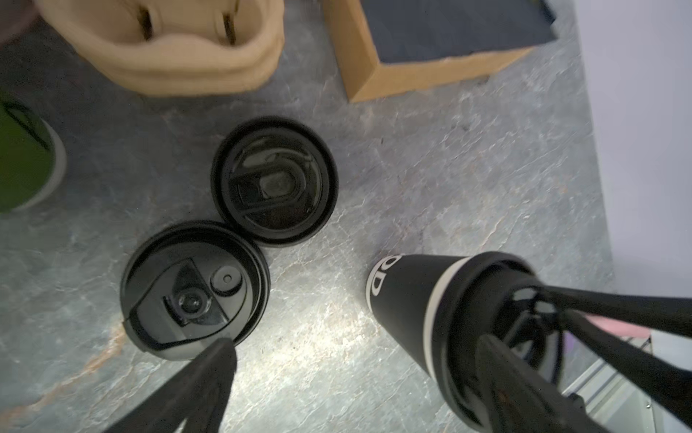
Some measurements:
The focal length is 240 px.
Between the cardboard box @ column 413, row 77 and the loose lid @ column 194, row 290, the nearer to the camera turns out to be the loose lid.
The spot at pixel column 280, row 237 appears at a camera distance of 17.3 centimeters.
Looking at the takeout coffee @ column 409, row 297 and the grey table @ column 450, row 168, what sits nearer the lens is the takeout coffee.
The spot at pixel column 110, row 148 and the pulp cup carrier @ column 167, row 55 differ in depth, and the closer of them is the pulp cup carrier @ column 167, row 55.
